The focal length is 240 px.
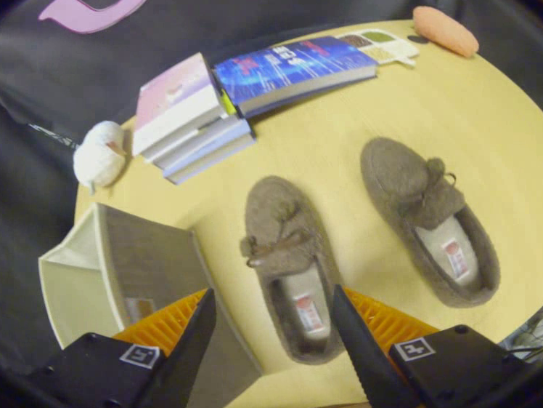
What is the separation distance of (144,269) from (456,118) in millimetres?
494

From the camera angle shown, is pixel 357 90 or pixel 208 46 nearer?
pixel 357 90

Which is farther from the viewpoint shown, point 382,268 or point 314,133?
point 314,133

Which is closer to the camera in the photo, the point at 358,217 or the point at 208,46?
the point at 358,217

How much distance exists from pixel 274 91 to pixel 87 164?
41.6cm

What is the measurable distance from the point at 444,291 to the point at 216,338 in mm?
251

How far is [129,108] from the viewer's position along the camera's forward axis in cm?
64.2

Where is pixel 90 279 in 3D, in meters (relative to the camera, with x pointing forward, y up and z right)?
(0.282, -0.138, -0.292)

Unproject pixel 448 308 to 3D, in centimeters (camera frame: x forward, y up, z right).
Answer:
(20.6, -14.7, 21.9)

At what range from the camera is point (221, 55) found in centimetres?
57.7

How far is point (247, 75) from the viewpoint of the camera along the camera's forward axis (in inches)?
13.90

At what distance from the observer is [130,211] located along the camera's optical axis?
429mm

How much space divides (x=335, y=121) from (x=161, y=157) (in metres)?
0.281

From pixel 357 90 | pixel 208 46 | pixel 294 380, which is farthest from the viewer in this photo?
pixel 208 46

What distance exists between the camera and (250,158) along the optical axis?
36.9 centimetres

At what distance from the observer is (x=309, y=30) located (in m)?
0.522

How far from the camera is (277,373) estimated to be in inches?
9.54

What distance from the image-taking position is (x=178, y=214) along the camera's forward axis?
0.378 m

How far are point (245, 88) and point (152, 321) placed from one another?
0.366m

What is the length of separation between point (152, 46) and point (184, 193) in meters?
0.529

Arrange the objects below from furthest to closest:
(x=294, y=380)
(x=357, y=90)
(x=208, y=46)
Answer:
(x=208, y=46)
(x=357, y=90)
(x=294, y=380)

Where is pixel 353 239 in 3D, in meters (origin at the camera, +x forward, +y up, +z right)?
(0.281, -0.051, 0.102)

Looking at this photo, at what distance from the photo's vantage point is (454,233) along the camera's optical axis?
186 mm
